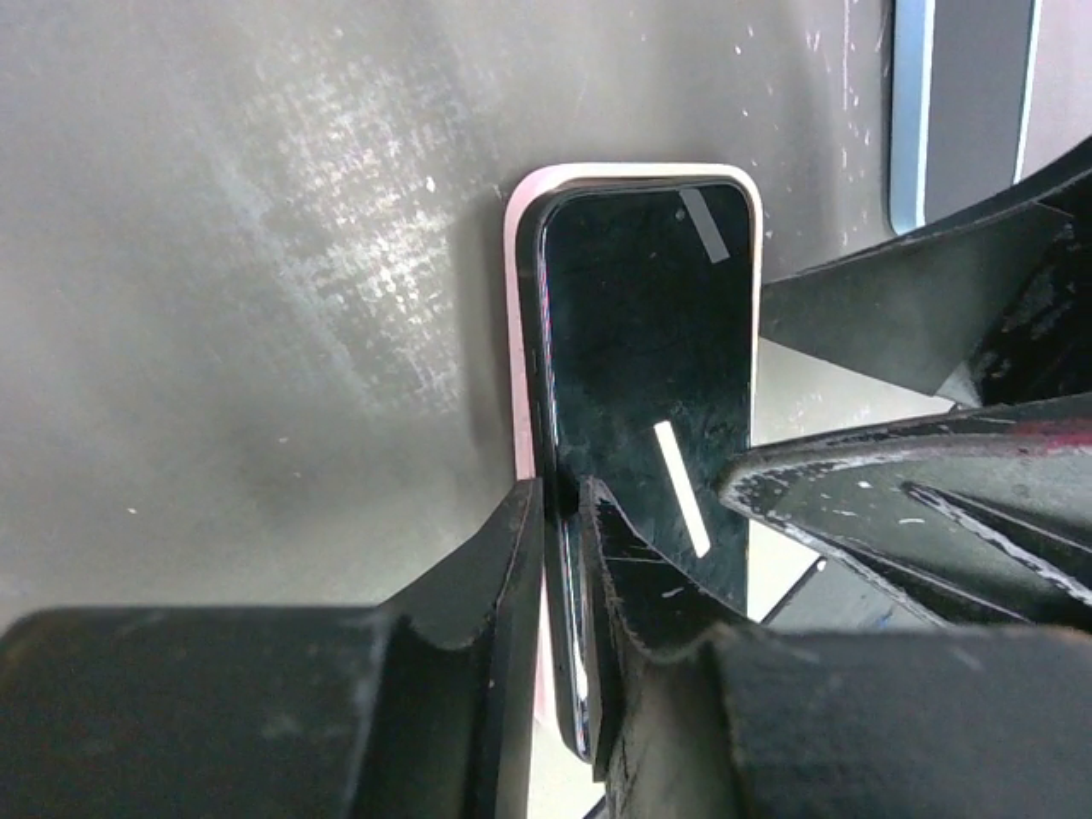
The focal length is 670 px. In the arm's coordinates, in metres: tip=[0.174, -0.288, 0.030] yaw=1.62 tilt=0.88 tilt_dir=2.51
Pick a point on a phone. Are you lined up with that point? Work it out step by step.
Phone: at (635, 260)
Going straight down, the gripper lands at: (559, 496)
Offset right in the picture ≈ 0.019 m
Offset up in the picture ≈ 0.051 m
Picture right, in the arm's axes = (cos(yaw), sin(yaw)) = (cos(1.62), sin(1.62)) = (-0.049, 0.999)
Picture up, in the arm's axes = (-sin(yaw), cos(yaw)) = (-0.999, -0.049)
Move = offset right * picture right + offset up * picture up = 0.019 * (-0.049, 0.999) + 0.051 * (-0.999, -0.049) = (-0.052, 0.016) m
Goal = tip + move = (0.174, -0.288) + (-0.052, 0.016) = (0.122, -0.272) m
Distance to move = sqrt((-0.052)^2 + 0.016^2) = 0.054 m
Lined up (within 0.02 m)? 0.054 >= 0.02, so no
